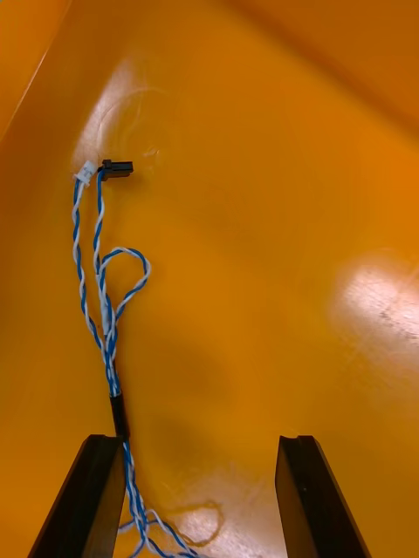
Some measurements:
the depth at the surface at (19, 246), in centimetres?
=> 12.8
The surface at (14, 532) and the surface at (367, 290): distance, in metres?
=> 0.178
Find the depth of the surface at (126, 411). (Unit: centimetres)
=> 13.7
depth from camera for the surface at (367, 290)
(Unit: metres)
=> 0.130
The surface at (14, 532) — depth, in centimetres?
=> 14.6
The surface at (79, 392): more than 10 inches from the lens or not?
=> No
